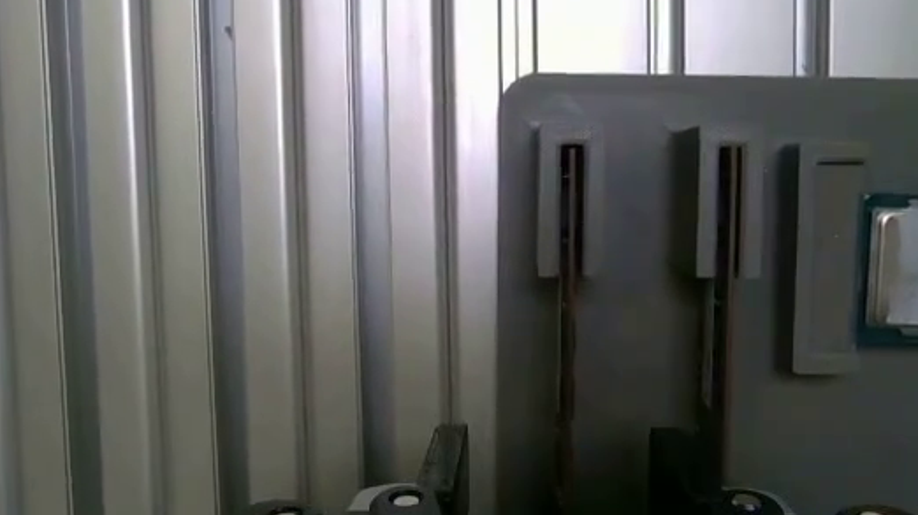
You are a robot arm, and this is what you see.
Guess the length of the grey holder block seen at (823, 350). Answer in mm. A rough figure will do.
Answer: 57 mm.
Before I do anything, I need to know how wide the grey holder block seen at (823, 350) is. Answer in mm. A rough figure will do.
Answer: 15 mm.
